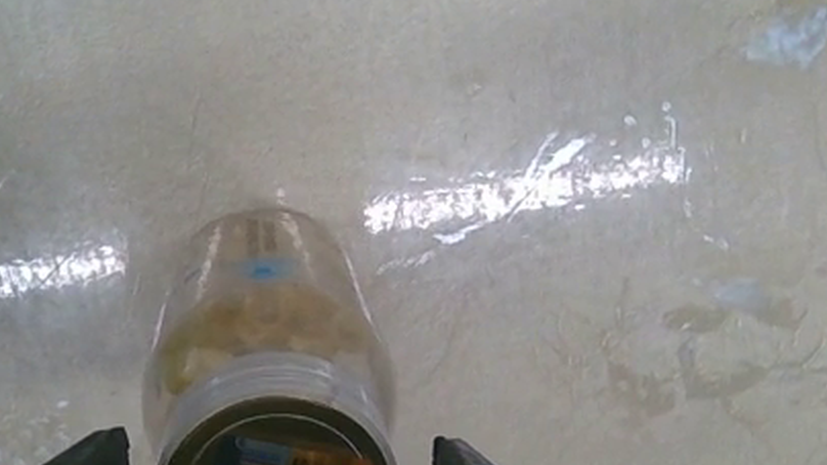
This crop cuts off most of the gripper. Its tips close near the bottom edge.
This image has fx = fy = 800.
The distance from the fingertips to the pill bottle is 2.4 centimetres.
